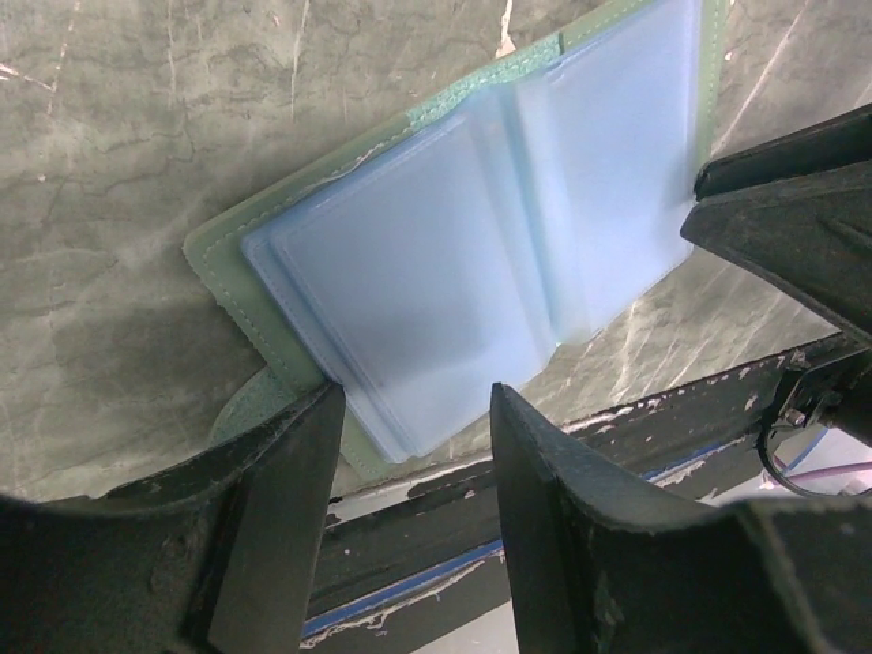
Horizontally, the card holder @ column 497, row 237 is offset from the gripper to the right.
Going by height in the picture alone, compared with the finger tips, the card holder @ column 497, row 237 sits higher.
